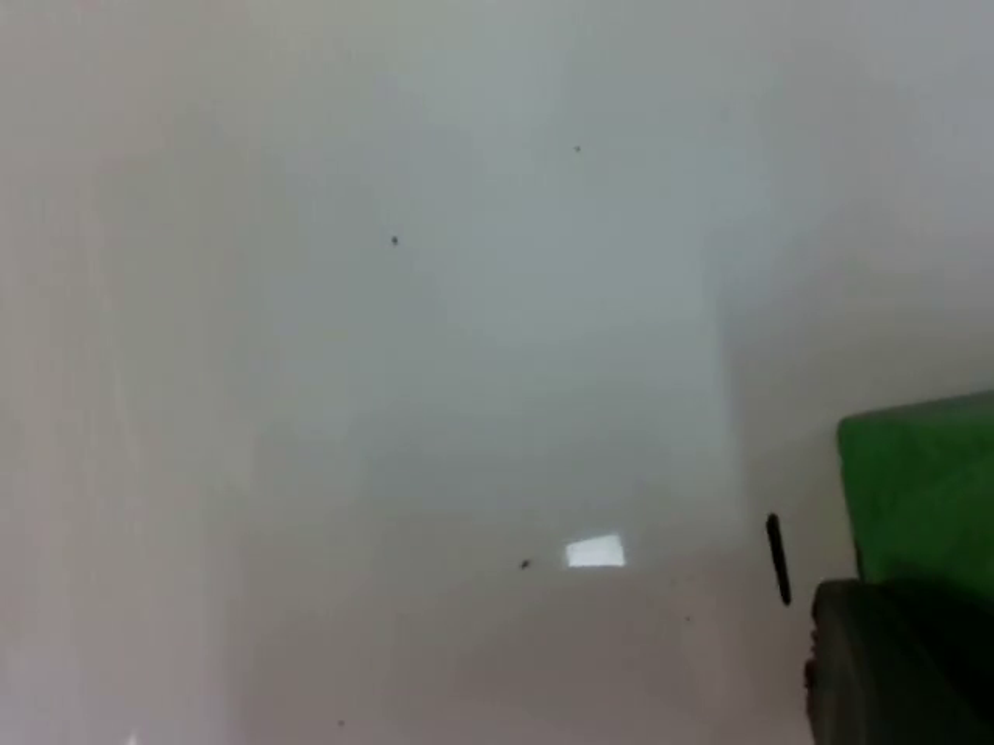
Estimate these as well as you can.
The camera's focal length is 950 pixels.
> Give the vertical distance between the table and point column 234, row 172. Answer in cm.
0.0 cm.
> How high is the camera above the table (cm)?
12.5 cm.
